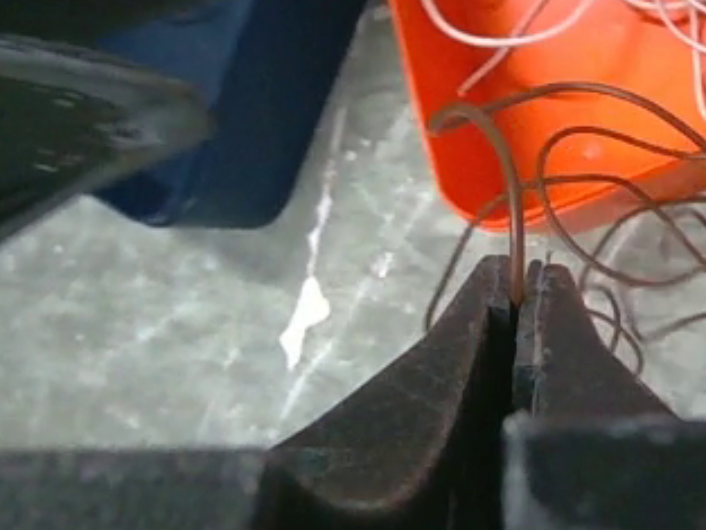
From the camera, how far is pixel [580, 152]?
Approx. 347 mm.
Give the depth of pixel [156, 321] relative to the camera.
Approx. 473 mm.
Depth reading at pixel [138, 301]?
Approx. 481 mm.
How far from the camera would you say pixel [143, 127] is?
Approx. 201 mm.
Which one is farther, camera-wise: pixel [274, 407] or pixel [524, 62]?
Pixel [274, 407].
